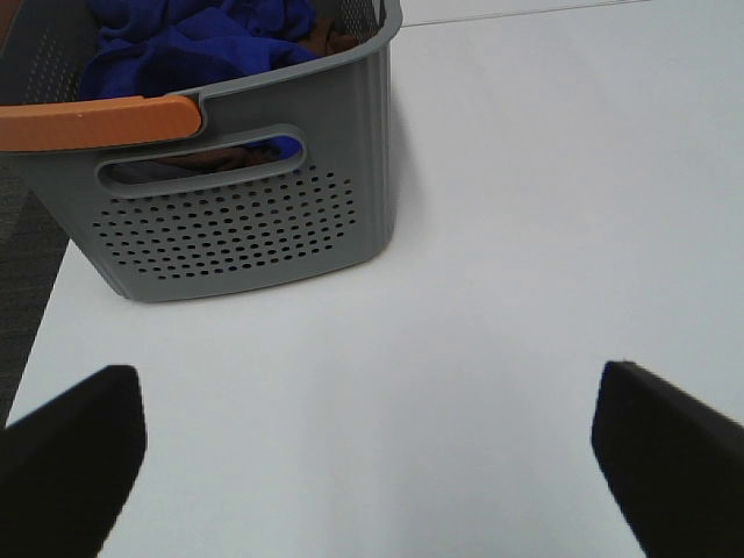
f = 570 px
Prompt: Identify the flat orange handle and give its position relative to the camera as x, y, z in cm, using the axes x forward, y left, z up.
Response: 29.8, 13.9, 6.8

